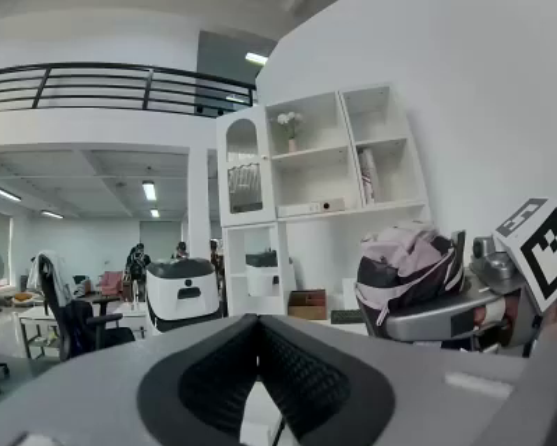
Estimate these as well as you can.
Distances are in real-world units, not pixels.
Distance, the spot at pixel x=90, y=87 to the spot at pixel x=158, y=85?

About 0.93m

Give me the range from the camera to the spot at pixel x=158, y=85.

About 2.26m

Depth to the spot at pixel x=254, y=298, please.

About 1.25m

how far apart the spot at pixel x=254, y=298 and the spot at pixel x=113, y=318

About 0.95m

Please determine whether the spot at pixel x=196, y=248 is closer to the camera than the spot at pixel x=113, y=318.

Nope

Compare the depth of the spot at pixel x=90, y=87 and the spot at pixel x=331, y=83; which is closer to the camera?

The spot at pixel x=331, y=83

